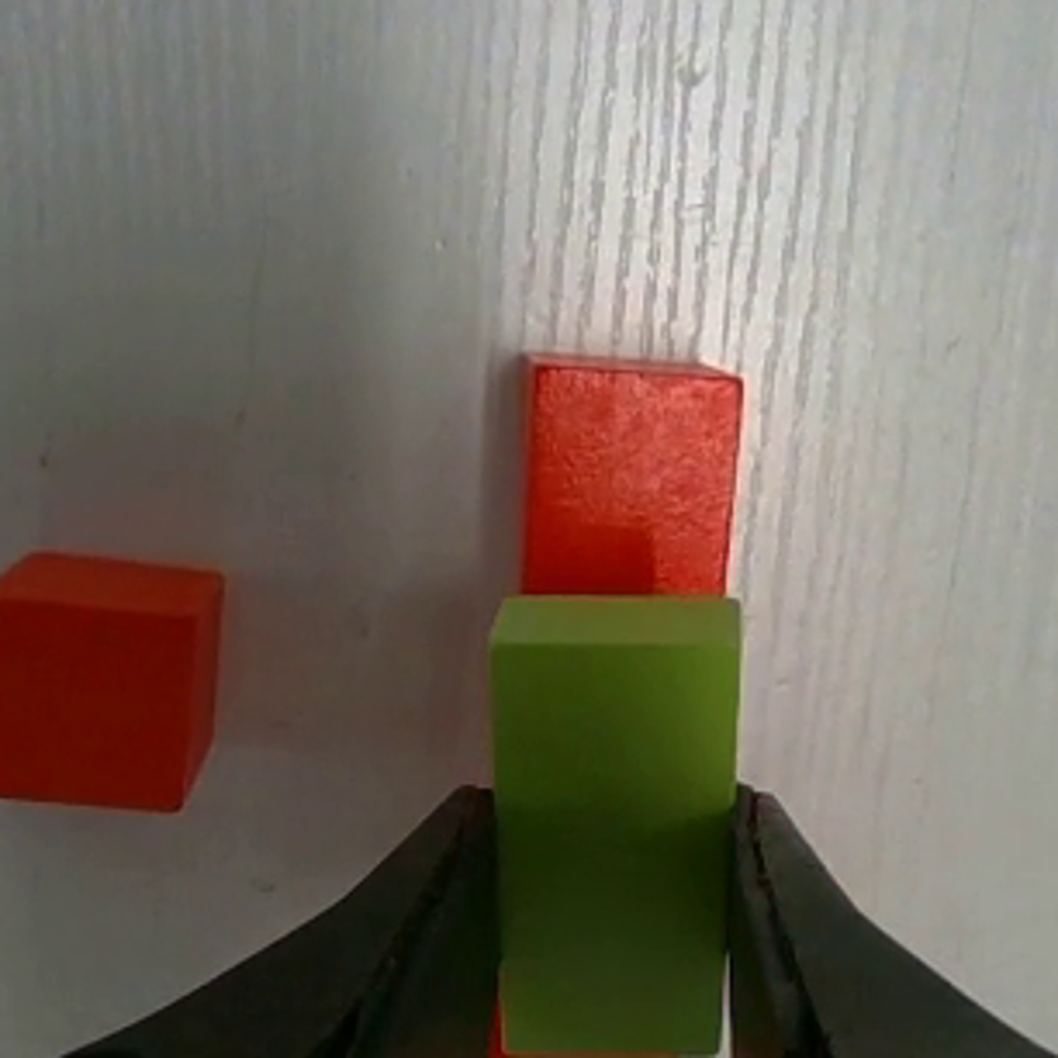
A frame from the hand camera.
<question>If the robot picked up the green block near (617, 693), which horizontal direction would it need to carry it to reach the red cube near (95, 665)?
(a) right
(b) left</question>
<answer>(b)</answer>
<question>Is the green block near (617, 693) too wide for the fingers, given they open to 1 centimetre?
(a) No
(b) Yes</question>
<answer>(b)</answer>
